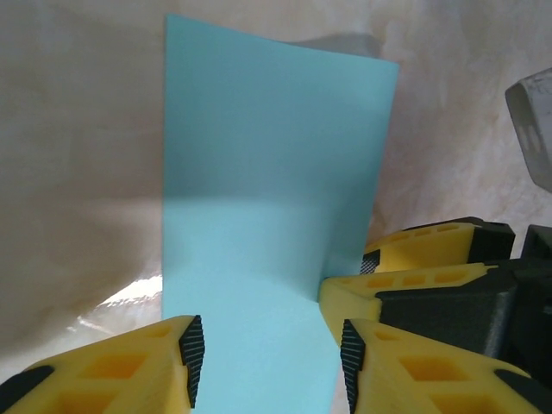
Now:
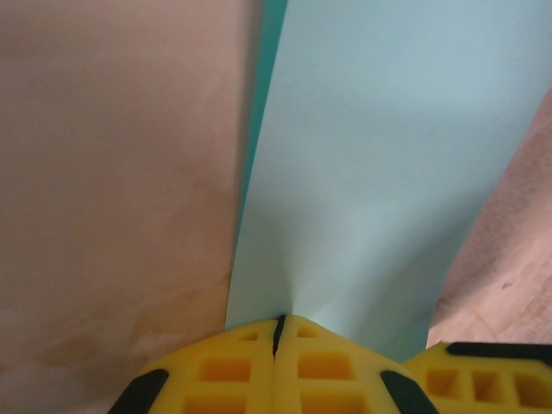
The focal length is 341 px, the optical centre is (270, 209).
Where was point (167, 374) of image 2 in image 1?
on the gripper
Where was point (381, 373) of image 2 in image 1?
on the gripper
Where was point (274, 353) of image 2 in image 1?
on the gripper
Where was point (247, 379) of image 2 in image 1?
on the gripper
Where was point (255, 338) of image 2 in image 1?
on the gripper
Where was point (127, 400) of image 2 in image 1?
on the gripper
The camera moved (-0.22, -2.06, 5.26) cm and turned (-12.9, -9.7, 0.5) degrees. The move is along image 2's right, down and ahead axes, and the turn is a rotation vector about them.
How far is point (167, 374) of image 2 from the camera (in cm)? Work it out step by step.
In image 1: it moves with the camera, so can't triangulate
Depth ~ 6.2 cm
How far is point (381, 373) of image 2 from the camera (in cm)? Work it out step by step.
In image 1: it moves with the camera, so can't triangulate
Depth ~ 6.2 cm
